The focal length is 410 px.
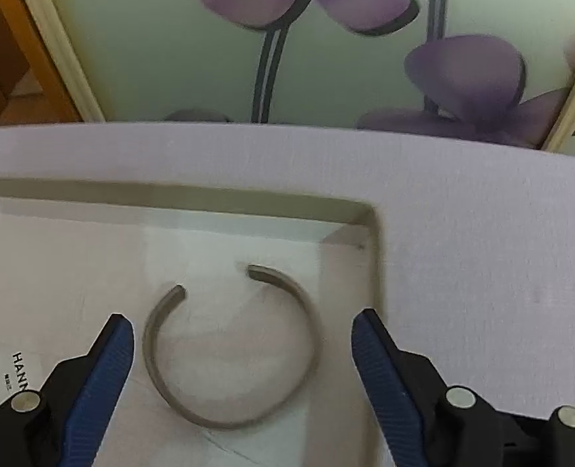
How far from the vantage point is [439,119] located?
61.0 cm

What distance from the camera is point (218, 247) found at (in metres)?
0.17

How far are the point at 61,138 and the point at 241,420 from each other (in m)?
0.20

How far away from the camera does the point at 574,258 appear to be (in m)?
0.17

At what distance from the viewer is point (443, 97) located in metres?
0.57

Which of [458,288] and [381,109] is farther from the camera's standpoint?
[381,109]

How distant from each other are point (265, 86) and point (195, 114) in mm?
143

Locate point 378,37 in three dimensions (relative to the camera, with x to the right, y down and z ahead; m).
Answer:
(0.129, -0.263, 0.497)

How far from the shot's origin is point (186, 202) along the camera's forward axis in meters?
0.17

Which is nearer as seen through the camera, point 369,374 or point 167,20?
point 369,374

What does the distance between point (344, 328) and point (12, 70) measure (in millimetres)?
1966

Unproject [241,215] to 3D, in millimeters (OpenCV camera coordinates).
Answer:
(-19, -8, 173)

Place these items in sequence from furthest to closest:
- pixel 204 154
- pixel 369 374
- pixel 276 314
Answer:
pixel 204 154 → pixel 276 314 → pixel 369 374

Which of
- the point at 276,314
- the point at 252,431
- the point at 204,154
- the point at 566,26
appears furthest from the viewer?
the point at 566,26

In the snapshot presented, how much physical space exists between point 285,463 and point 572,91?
0.66 meters

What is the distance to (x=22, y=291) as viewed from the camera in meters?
0.16

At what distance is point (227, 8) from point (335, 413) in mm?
508

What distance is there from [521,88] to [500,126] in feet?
0.28

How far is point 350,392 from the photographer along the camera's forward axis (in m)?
0.14

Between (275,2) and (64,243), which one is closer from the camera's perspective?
(64,243)

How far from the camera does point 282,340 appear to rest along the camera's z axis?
0.506 feet

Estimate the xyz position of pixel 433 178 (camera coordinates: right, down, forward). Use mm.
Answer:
(74, -27, 196)

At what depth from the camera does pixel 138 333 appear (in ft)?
0.51
